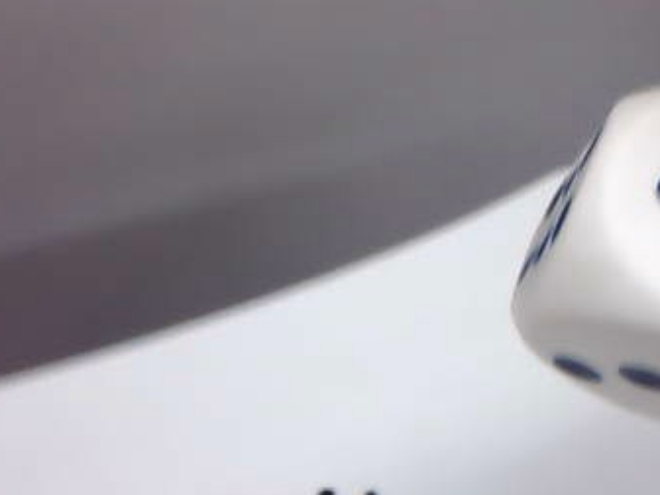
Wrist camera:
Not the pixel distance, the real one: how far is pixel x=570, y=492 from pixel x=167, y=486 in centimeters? approximately 22.2 centimetres
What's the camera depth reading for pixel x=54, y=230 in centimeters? approximately 90.7 centimetres
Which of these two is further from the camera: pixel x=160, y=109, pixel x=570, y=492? pixel x=160, y=109
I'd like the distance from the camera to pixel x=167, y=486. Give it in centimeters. approximately 47.6 centimetres
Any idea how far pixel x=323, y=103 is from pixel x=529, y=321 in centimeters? approximately 71.4 centimetres
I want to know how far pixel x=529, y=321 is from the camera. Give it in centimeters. approximately 26.7 centimetres
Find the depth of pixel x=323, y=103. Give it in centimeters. approximately 95.6 centimetres
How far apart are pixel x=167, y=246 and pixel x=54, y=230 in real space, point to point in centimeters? approximately 12.8 centimetres
